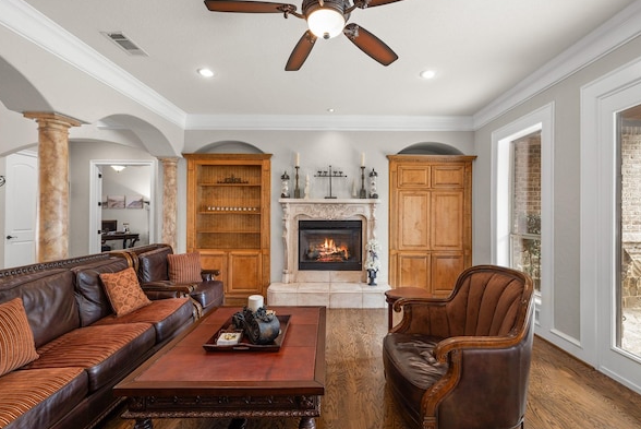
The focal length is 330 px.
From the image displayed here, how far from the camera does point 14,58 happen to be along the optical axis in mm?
2517

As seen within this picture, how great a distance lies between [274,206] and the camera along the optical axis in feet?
17.2

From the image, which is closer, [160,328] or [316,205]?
[160,328]

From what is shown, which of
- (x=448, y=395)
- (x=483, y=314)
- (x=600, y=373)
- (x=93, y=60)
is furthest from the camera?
(x=93, y=60)

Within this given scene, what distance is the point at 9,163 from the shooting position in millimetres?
5280

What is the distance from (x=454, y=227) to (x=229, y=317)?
3.91 meters

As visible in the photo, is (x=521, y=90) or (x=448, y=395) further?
(x=521, y=90)

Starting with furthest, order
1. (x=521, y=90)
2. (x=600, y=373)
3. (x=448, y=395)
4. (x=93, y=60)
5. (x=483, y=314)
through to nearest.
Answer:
(x=521, y=90) → (x=93, y=60) → (x=600, y=373) → (x=483, y=314) → (x=448, y=395)

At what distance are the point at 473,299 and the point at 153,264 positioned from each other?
133 inches

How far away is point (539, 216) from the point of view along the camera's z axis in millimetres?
3887

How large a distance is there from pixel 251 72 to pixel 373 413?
3347 mm

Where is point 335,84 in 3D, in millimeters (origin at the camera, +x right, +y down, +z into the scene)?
(176, -1528, 3914)

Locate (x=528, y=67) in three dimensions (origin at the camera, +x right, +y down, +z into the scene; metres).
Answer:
(2.15, -1.52, 3.41)

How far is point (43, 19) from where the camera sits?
265cm

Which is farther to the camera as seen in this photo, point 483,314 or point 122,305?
point 122,305

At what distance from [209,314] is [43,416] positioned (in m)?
1.17

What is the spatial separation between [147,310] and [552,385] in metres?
3.38

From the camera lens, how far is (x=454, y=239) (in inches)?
205

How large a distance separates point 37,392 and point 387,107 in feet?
14.9

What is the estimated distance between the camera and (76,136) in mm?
5189

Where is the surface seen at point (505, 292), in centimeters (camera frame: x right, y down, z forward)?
(118, 50, 210)

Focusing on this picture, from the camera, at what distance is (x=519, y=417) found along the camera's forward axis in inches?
69.7

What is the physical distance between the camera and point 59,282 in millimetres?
2507
